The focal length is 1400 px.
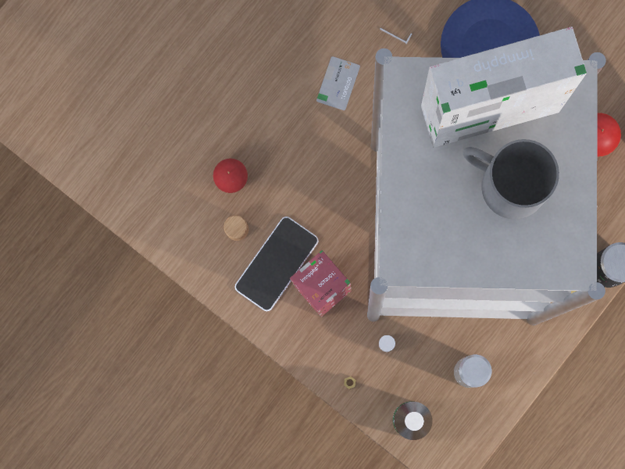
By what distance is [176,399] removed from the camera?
3.146 metres

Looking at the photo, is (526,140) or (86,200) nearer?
(526,140)

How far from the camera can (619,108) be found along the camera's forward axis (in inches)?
96.66

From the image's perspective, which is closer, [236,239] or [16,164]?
[236,239]

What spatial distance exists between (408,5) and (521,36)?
0.207 m

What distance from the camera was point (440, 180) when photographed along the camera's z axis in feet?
5.898

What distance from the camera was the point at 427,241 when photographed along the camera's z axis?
5.869ft

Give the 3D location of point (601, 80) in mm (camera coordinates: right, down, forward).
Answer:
(507, -269, 2462)

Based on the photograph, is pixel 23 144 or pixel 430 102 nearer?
pixel 430 102

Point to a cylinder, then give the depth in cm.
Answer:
[236,227], 241.2 cm

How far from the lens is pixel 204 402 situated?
314.3 centimetres

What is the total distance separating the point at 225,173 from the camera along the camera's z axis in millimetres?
2408

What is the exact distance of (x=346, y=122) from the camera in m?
2.468

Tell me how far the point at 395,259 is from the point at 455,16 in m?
0.811

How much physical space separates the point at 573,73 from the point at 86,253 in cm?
181.3

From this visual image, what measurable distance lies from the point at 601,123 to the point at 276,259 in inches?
23.68

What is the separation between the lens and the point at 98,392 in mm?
3153

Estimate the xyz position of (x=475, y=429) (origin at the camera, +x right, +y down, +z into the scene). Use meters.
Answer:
(0.279, 0.333, 2.399)

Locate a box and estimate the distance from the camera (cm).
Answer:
[501,87], 158.4 cm
